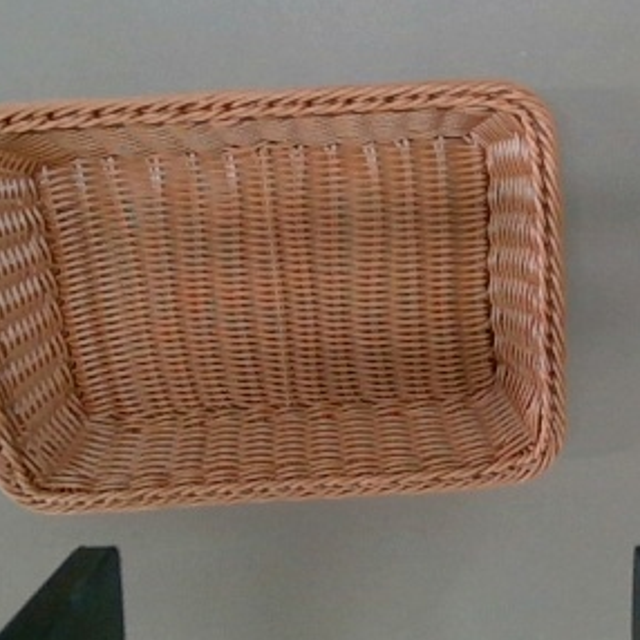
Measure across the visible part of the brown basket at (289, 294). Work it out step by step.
True span ≈ 24.1 cm
Opposite edges: (239, 92), (260, 497)
Span in pixels = √((260 − 239)² + (497 − 92)²) = 406 px
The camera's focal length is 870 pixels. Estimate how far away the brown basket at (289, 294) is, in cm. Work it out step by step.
Distance = focal length × true span ÷ span in pixels = 870 × 24.1 ÷ 406 = 51.6 cm
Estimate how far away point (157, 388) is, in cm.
56.4
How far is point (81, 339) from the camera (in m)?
0.553
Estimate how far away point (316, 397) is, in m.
0.570
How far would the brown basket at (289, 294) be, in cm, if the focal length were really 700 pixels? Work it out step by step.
Distance = focal length × true span ÷ span in pixels = 700 × 24.1 ÷ 406 = 41.6 cm
